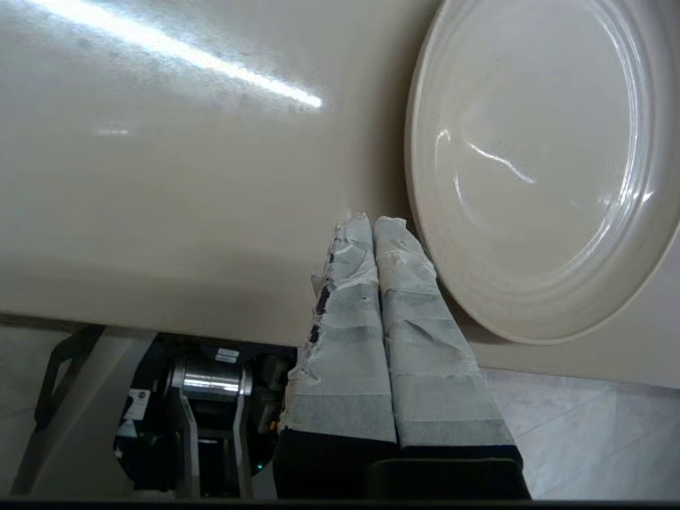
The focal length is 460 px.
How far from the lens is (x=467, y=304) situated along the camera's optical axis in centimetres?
20.8

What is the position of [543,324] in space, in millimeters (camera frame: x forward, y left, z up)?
(246, -109, -37)

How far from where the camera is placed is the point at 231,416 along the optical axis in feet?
2.940

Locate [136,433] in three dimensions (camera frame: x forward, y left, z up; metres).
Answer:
(0.861, 0.389, -0.341)

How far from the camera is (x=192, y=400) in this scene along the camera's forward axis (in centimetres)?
89.7

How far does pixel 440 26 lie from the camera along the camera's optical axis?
0.192m

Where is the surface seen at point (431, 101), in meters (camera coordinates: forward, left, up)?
(0.201, -0.040, 0.067)

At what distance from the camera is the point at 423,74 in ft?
0.598

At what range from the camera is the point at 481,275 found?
0.232 m

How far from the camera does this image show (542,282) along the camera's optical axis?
260mm

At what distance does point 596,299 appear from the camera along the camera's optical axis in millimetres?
263

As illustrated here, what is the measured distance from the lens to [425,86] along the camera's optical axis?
0.626 feet
